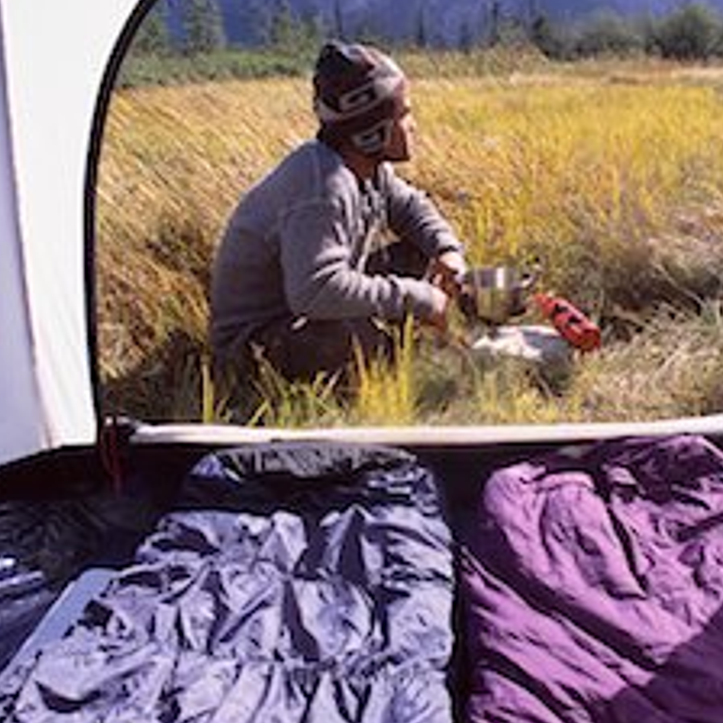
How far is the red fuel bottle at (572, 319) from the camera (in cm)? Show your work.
Opposite edges: (539, 293), (596, 349)
True size ≈ 19.5 cm
Apparent size = √((596 − 539)² + (349 − 293)²) = 80 px
Focal length ≈ 1170 px
Depth = focal length × true size ÷ apparent size = 1170 × 19.5 ÷ 80 = 285.2 cm
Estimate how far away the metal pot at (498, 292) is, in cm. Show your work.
Opposite edges: (459, 294), (532, 294)
True size ≈ 17.6 cm
Apparent size = 532 − 459 = 73 px
Depth = focal length × true size ÷ apparent size = 1170 × 17.6 ÷ 73 = 282.1 cm
